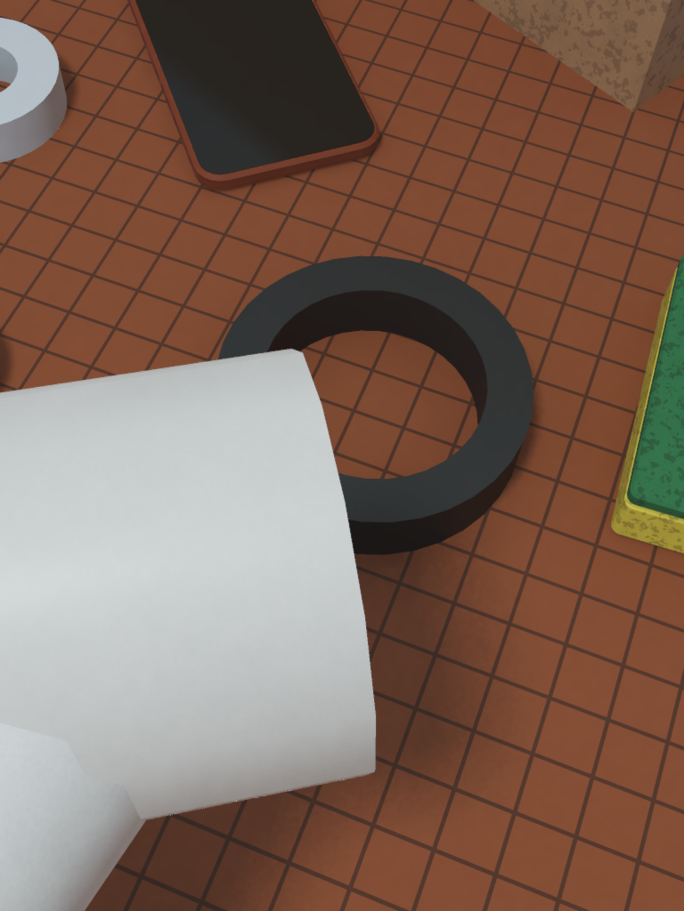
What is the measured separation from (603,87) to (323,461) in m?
0.364

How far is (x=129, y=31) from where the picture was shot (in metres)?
0.498

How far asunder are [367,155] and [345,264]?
79 millimetres

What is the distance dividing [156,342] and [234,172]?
8.1 centimetres

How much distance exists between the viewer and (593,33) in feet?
1.556

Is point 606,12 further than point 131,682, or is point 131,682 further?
point 606,12

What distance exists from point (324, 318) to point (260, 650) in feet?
0.810

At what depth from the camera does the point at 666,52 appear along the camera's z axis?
0.467 m

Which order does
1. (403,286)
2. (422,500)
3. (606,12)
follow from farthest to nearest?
(606,12) → (403,286) → (422,500)

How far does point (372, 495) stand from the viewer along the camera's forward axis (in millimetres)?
360

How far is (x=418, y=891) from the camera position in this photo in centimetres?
32.4

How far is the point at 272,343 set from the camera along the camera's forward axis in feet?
1.283

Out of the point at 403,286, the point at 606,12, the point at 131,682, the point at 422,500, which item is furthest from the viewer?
the point at 606,12

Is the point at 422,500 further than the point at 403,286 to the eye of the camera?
No

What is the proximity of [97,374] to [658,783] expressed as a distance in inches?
9.15

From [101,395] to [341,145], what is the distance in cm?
29.0

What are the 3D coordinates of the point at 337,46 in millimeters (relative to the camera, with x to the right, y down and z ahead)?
(-2, -175, 487)

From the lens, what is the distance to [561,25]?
48.5cm

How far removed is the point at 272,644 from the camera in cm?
17.6

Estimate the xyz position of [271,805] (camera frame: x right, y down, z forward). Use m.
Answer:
(-0.021, 0.103, 0.335)

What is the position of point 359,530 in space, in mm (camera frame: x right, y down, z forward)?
(6, 24, 361)

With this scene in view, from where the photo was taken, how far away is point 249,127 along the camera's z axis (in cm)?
46.1
